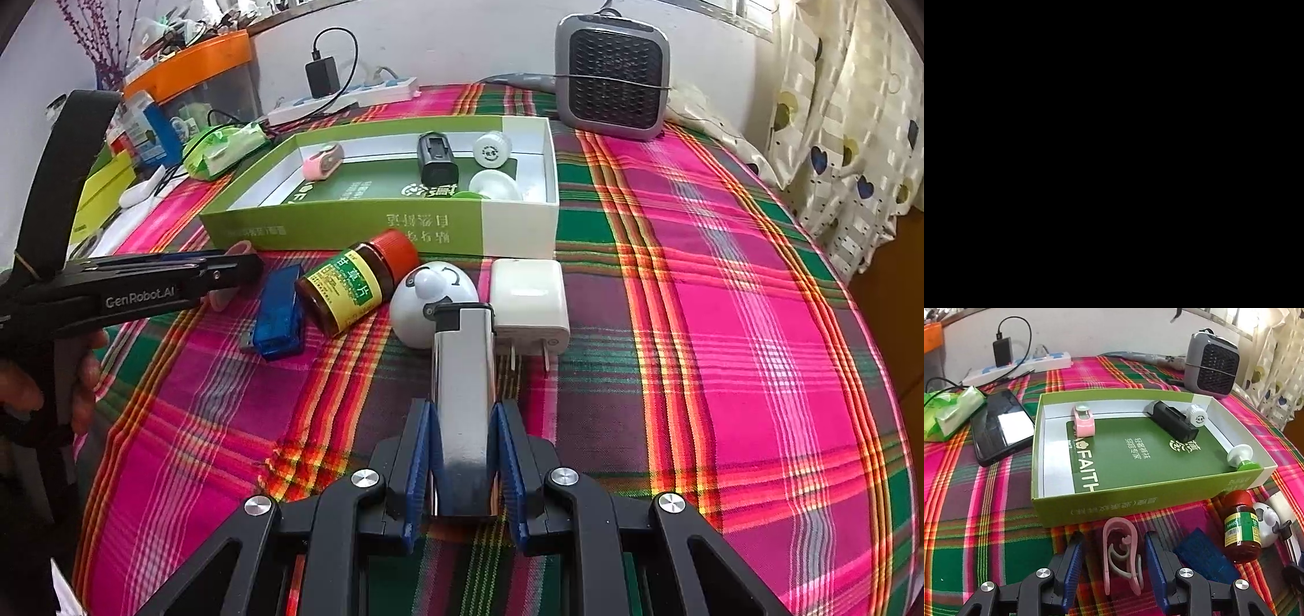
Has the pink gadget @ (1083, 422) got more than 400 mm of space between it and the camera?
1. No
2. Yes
1.
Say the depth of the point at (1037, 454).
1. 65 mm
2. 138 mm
2.
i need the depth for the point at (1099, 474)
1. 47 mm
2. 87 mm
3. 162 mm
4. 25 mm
3.
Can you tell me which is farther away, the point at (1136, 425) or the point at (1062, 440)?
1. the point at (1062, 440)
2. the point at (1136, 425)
2.
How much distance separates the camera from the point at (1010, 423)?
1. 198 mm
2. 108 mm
1.
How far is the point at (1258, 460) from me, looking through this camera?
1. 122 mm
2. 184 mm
2.
